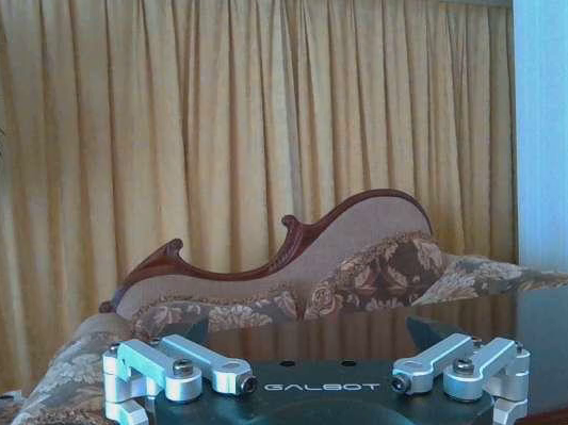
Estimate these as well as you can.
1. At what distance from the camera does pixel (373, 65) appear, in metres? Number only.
2.83
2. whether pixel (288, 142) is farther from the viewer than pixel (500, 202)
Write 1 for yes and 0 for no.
0
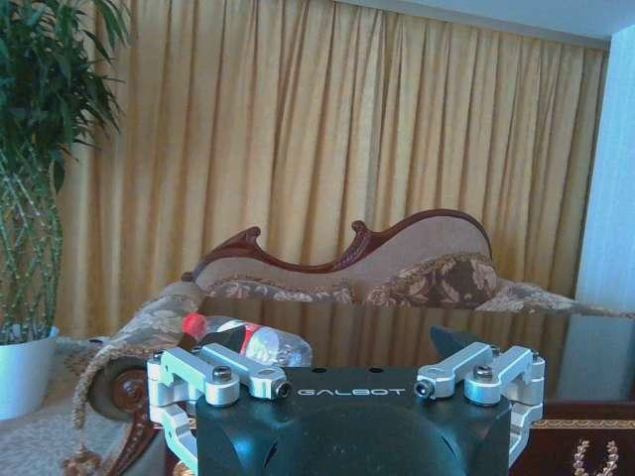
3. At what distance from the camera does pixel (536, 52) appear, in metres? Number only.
2.81
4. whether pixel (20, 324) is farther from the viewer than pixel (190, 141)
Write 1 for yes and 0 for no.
0
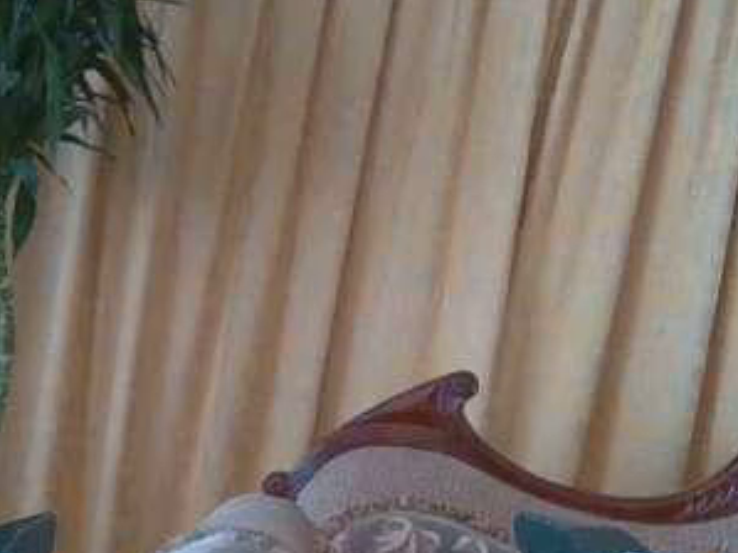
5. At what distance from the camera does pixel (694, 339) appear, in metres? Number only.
2.40
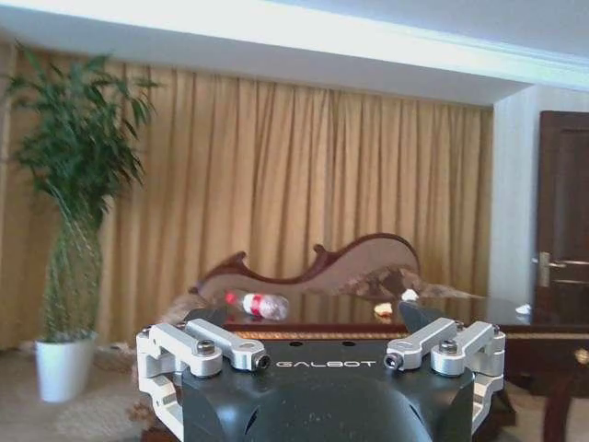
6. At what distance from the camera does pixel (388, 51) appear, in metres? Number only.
2.51
